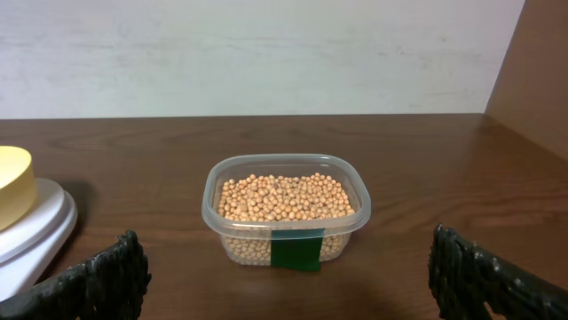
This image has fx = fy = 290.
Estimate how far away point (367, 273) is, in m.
0.286
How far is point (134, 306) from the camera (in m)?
0.087
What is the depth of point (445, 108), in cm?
66.1
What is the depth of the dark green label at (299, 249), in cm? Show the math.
Physical span ≈ 4.7 cm
Edges: (271, 249), (320, 249)
Apparent span = 320 - 271 = 49 px
Depth = focal length * physical span / apparent span = 290 * 4.7 / 49 = 27.8 cm
